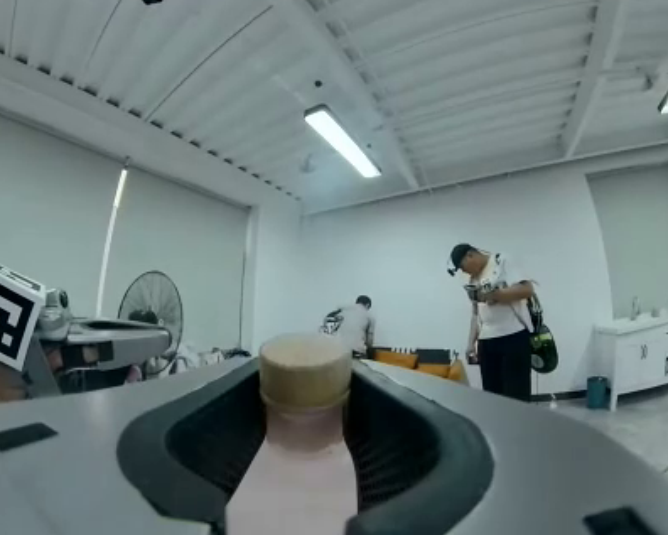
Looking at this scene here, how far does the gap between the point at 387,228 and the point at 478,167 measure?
1.471m

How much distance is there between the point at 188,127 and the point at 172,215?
3.377 feet

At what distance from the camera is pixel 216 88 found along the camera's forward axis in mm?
1706

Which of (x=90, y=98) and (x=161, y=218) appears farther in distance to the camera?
(x=161, y=218)

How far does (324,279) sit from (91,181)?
3310 mm

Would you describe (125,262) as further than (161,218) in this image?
No

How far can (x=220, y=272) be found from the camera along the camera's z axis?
10.324 feet

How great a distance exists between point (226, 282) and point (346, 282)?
1.724 metres

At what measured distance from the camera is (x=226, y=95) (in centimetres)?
179.9

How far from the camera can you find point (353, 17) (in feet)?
3.935

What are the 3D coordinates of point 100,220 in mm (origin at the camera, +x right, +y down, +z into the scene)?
(-2282, -416, 1896)

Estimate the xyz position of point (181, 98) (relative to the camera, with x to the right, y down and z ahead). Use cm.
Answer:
(-134.6, -149.6, 175.3)

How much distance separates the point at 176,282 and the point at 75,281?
1081 millimetres

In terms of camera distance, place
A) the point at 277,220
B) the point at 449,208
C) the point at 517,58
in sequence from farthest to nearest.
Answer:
the point at 277,220 > the point at 449,208 > the point at 517,58

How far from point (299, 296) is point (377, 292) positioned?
1299 millimetres

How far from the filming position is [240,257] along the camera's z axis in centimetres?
345.0

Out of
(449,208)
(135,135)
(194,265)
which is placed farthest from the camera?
(449,208)

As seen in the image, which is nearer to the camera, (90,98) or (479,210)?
(90,98)

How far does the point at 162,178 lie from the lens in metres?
2.473

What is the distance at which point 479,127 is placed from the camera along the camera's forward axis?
2.307m

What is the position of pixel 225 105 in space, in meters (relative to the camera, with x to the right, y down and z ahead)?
(-0.973, -1.469, 1.925)

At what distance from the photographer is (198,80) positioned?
1580 millimetres

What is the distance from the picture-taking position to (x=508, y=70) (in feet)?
5.018
